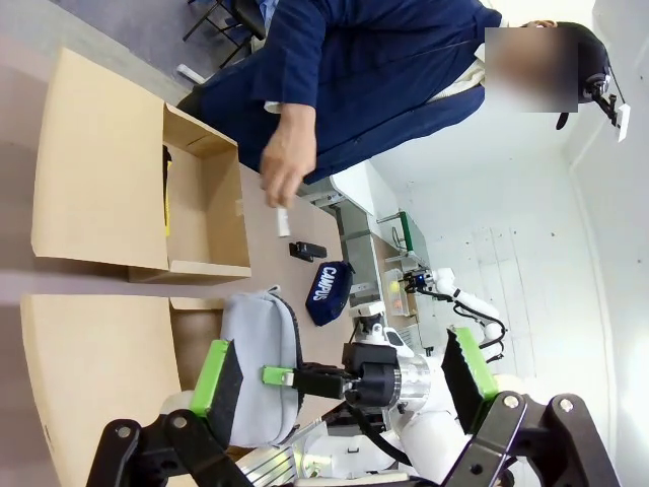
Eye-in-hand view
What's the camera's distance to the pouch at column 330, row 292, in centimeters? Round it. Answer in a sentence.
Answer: The pouch at column 330, row 292 is at a depth of 98 centimeters.
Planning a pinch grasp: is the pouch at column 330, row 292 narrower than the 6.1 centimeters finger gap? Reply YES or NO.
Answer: NO
